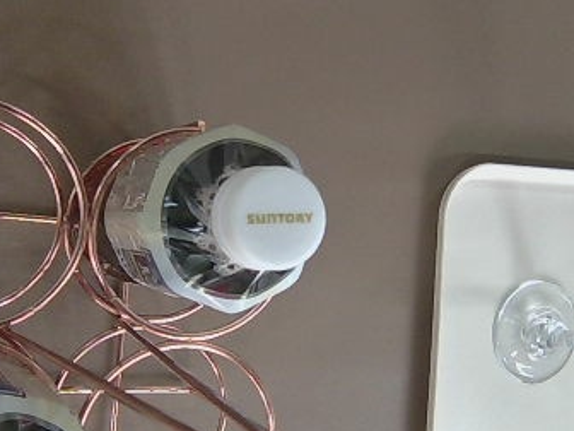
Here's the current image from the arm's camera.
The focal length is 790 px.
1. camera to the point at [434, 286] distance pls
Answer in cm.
~50.6 centimetres
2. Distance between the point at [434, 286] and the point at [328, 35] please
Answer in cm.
~17.0 centimetres
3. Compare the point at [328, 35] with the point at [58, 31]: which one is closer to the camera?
the point at [58, 31]
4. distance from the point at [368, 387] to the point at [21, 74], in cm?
~27.0 centimetres
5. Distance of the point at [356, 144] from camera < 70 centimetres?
yep
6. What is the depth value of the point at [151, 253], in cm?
~27.2 centimetres
